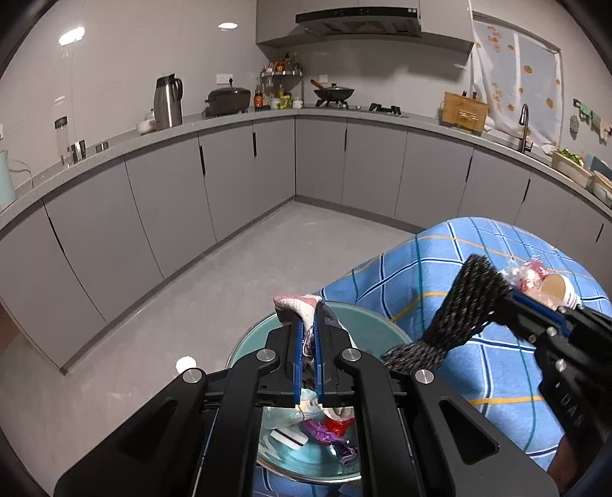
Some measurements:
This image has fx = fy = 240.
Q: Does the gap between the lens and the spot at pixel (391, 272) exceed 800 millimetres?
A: nope
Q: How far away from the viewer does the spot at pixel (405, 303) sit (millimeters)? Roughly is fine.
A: 333
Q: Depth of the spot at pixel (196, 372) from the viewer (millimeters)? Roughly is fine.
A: 66
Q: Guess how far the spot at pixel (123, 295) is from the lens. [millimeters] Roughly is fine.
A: 860
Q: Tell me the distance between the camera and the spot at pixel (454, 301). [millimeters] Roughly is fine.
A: 136
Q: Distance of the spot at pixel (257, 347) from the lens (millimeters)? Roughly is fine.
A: 266
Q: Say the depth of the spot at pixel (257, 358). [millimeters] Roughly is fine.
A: 77
